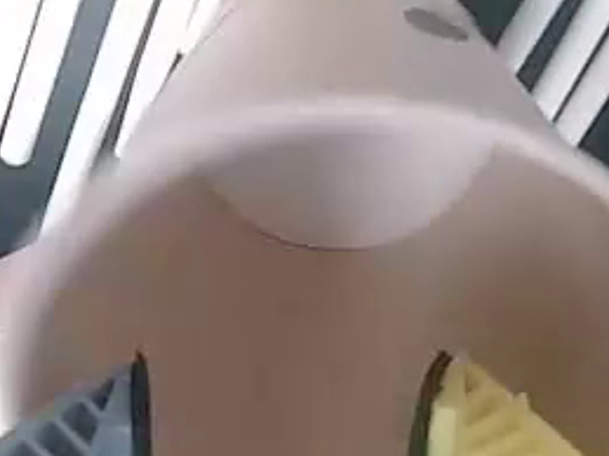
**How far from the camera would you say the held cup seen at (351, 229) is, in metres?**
0.206 m

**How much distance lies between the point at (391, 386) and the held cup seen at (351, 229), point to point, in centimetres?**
3.9 cm

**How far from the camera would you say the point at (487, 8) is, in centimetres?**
19.0 cm

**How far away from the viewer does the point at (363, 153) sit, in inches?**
7.7 in

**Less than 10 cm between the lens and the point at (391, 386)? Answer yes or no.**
No

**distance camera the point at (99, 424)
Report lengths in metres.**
0.115 m

